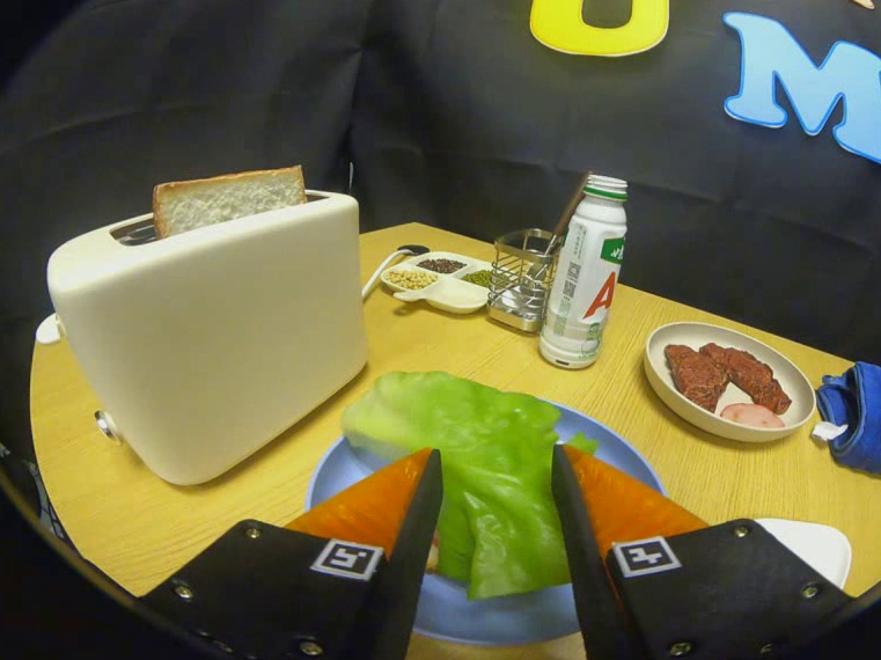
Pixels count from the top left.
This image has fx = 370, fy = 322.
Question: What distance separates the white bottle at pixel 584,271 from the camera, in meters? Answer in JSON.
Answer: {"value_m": 0.318}

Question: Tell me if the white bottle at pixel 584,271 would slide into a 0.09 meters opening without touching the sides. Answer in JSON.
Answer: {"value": true}

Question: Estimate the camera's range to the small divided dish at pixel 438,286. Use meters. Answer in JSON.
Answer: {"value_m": 0.471}

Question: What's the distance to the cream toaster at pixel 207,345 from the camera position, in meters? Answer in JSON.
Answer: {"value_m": 0.151}

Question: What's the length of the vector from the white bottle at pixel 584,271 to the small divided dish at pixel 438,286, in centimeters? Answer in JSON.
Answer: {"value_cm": 21.5}

